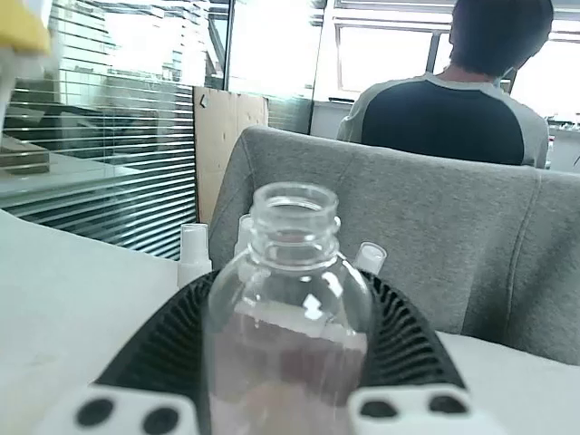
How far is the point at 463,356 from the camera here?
44.1 centimetres

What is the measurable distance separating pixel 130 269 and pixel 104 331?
14.1cm

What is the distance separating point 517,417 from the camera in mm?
362

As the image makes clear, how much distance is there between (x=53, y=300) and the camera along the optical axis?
428 millimetres

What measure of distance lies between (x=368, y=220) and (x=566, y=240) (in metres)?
0.203

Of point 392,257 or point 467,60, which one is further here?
point 467,60

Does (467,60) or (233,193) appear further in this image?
(467,60)

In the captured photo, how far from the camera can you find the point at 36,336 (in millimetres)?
368

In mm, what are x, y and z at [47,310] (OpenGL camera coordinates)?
(-250, -92, -408)

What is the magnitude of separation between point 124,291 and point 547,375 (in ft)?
1.539

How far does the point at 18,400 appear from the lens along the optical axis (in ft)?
0.970

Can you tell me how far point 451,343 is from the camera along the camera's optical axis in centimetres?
46.1

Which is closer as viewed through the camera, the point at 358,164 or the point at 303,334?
the point at 303,334

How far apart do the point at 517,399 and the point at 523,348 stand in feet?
0.298

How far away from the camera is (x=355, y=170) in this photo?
0.468 m

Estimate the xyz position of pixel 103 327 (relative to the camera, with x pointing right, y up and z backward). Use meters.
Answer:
(-0.188, -0.106, -0.395)

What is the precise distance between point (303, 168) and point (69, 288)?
29.6cm

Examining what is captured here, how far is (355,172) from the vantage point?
0.467 meters

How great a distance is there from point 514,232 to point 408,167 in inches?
5.17

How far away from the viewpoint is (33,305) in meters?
0.411

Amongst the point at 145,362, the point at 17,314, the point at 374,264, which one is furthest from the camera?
the point at 17,314

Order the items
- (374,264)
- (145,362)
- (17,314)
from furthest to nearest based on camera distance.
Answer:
(17,314) → (374,264) → (145,362)

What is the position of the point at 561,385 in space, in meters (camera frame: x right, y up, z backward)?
(0.268, -0.171, -0.416)
